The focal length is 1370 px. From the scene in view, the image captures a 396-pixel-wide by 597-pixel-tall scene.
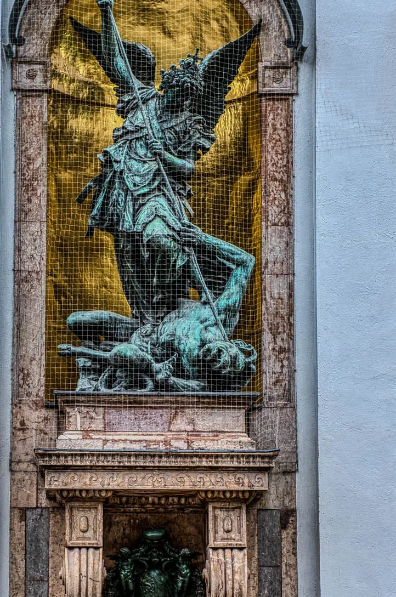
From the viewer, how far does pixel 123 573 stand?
11.9 metres

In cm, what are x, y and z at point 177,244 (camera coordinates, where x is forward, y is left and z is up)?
(1261, 19, 50)

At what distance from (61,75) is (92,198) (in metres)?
1.22

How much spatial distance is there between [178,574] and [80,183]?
146 inches

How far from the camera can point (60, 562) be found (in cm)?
1194

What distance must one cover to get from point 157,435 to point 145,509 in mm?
683

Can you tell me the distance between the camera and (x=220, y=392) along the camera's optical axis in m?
12.3

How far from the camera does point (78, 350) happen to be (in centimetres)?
1233

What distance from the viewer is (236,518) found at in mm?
12005

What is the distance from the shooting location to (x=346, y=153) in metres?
12.6

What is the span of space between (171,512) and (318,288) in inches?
94.8

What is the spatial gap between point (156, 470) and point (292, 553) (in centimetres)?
146

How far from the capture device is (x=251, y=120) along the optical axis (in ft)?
42.9

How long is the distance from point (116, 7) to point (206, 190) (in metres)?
1.97

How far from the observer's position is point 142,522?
40.0 ft

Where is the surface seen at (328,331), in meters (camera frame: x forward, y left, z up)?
(12.30, -1.17, -0.30)

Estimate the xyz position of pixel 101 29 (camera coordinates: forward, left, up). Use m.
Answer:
(13.05, 0.91, 2.53)

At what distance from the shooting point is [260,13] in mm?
13129
